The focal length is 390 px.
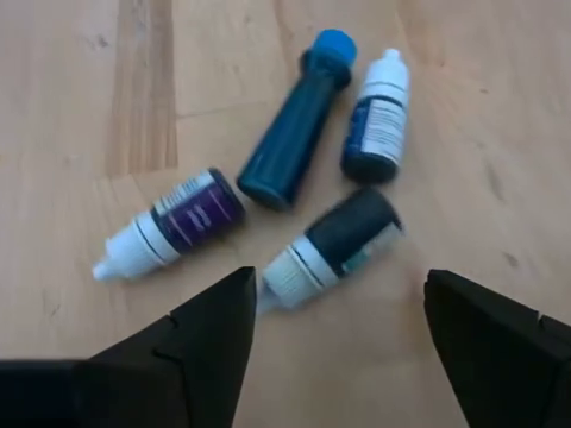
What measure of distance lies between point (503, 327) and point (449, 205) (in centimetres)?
6.6

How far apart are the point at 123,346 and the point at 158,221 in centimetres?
6.3

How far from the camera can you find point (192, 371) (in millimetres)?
62

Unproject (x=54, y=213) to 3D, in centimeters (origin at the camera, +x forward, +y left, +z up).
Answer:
(14.7, 8.7, 0.0)

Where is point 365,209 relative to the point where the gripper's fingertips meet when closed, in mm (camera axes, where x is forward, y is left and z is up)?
(4, -8, 20)

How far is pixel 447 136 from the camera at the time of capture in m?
0.136

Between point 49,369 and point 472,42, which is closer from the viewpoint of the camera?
point 49,369

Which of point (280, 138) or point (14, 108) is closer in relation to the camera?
point (280, 138)

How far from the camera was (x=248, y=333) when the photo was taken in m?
0.095

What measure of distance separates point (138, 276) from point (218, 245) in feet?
0.089

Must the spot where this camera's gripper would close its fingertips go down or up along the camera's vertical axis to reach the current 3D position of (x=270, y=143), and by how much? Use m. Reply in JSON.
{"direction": "up", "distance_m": 0.042}

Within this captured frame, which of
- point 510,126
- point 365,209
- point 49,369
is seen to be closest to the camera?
point 49,369

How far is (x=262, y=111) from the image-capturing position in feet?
0.494

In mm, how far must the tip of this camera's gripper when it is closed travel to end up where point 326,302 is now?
17

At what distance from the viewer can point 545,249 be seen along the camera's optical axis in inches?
4.66

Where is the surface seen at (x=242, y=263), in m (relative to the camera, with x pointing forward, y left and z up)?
(0.131, 0.014, -0.017)

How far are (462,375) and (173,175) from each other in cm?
11.4

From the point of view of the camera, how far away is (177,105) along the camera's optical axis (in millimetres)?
157

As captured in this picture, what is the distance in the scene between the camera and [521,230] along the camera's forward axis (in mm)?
121

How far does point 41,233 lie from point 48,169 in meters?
0.027

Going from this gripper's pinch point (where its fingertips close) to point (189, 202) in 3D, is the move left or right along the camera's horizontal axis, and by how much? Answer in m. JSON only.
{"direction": "left", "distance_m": 0.045}

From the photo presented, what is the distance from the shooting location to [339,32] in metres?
0.144

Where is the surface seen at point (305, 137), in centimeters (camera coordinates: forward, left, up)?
(12.8, -0.7, 2.6)

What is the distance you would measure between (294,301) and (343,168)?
0.049 meters

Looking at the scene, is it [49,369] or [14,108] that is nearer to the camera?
[49,369]

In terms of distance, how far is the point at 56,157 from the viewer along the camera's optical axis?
0.512 feet

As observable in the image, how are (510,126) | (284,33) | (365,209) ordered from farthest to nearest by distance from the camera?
(284,33) > (510,126) > (365,209)
